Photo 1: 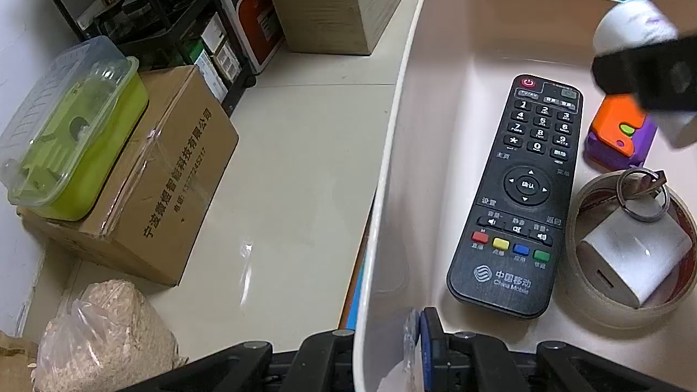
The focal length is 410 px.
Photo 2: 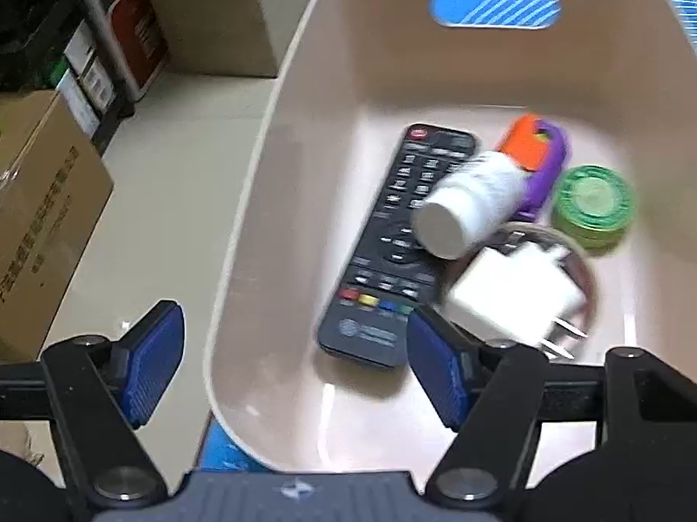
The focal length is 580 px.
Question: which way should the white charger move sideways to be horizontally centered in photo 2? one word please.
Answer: left

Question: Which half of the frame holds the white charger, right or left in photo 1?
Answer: right

